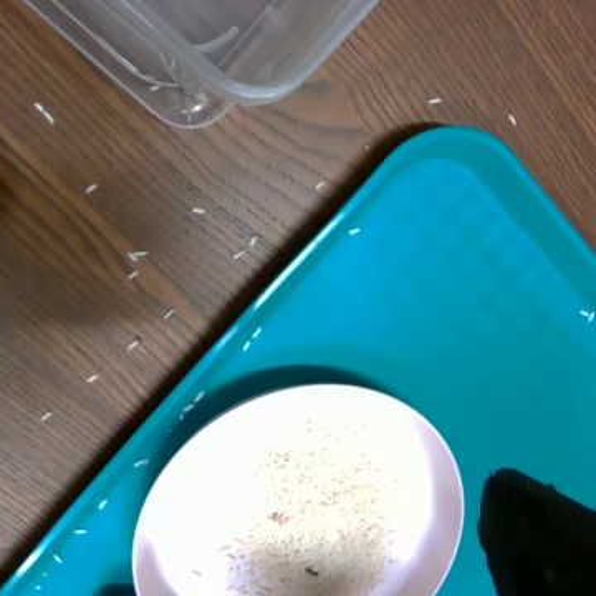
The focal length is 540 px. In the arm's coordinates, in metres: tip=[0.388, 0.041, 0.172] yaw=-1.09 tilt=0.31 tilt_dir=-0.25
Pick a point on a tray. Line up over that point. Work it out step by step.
Tray: pixel (447, 303)
Going straight down, the gripper lands at: (148, 289)
Gap right in the image ≈ 0.163 m
Gap up in the image ≈ -0.013 m
Image right, in the arm's axes = (cos(yaw), sin(yaw)) = (cos(-1.09), sin(-1.09)) = (0.462, -0.887)
Image up, in the arm's axes = (-sin(yaw), cos(yaw)) = (0.887, 0.462)
Move = gap right · image right + gap up · image up = 0.163 · (0.462, -0.887) + (-0.013) · (0.887, 0.462) = (0.064, -0.151) m
Target = tip + move = (0.388, 0.041) + (0.064, -0.151) = (0.452, -0.110) m
Length of the move = √(0.064² + (-0.151)²) = 0.164 m
Lined up before moving (within 0.02 m)? 0.164 ≥ 0.02, so no
